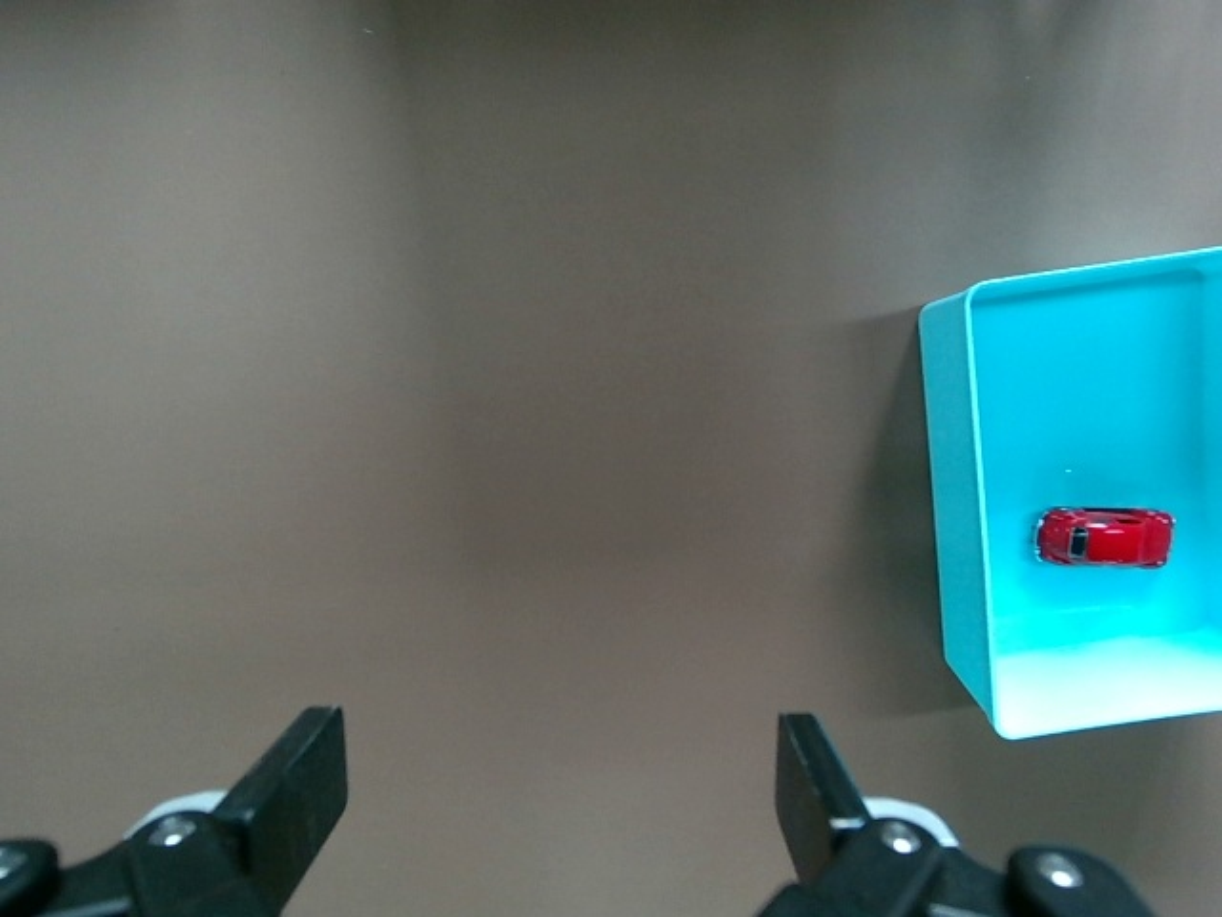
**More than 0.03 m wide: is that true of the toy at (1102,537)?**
yes

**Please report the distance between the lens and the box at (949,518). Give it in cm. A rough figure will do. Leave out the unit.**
55

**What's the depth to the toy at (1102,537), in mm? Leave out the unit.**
557

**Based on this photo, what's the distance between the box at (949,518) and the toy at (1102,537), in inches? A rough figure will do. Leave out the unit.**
5

